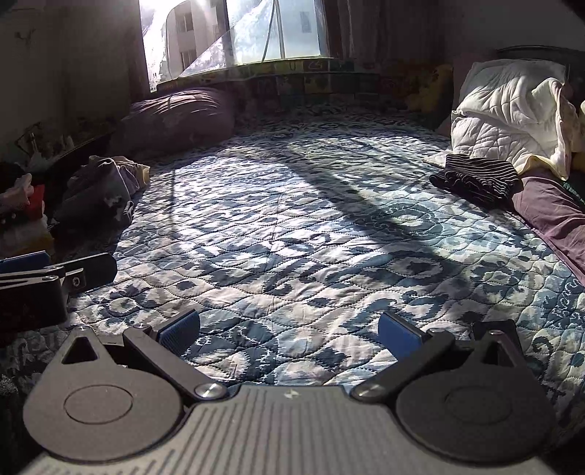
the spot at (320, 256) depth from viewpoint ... 0.440 meters
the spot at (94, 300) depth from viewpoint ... 0.389 meters
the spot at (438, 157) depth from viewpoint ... 0.791 meters
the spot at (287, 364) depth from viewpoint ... 0.287 meters
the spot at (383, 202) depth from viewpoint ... 0.574 meters
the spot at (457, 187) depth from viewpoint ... 0.574 meters
